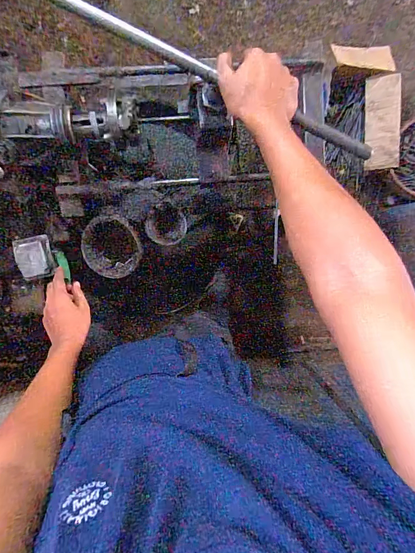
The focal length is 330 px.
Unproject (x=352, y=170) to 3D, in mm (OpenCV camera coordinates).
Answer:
(598, -437, 1363)

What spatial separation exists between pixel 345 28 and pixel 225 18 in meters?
0.530

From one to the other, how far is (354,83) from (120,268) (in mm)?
1193

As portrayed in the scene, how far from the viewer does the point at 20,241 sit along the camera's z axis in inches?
26.68

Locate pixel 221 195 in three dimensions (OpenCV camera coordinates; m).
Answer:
(0.027, -0.156, 0.638)

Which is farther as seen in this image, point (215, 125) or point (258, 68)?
point (215, 125)

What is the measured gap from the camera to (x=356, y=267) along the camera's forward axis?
295 millimetres

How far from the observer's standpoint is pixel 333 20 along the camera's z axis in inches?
55.53

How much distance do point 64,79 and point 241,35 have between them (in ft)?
3.597

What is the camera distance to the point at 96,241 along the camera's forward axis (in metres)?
0.670

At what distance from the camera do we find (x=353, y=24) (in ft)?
4.639

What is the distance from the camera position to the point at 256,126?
40.1cm

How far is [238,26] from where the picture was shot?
1.362m

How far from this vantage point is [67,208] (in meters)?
0.641

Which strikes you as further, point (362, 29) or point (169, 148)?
point (362, 29)

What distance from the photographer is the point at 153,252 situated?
2.244 feet

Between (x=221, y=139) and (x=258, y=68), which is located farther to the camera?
(x=221, y=139)

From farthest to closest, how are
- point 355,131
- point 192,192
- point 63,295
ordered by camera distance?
point 355,131 > point 192,192 > point 63,295

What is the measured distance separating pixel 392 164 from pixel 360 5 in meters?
0.719

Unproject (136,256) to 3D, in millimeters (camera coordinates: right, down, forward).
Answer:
(-147, -41, 683)

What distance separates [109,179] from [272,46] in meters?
1.196

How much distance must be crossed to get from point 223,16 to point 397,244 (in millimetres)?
1161

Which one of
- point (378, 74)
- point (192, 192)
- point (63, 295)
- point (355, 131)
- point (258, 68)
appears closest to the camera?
point (258, 68)
